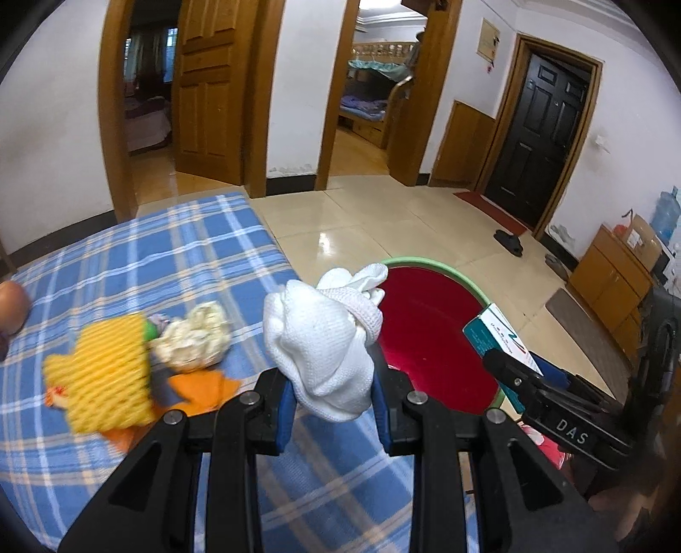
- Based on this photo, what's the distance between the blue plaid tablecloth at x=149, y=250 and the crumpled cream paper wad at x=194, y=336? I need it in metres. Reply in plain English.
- The actual distance between the blue plaid tablecloth at x=149, y=250 and the crumpled cream paper wad at x=194, y=336 is close to 0.20 m.
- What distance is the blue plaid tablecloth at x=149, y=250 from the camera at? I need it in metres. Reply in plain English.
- Relative to the camera, the blue plaid tablecloth at x=149, y=250 sits at a depth of 0.27 m.
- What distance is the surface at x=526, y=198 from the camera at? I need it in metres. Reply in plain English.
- Measured from the camera, the surface at x=526, y=198 is 2.15 m away.
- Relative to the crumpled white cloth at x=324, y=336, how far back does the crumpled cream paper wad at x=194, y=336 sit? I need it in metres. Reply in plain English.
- The crumpled cream paper wad at x=194, y=336 is more remote from the camera than the crumpled white cloth at x=324, y=336 by 0.07 m.
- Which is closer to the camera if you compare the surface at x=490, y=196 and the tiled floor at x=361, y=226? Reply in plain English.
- Of the surface at x=490, y=196 and the tiled floor at x=361, y=226, the camera is closer to the tiled floor at x=361, y=226.
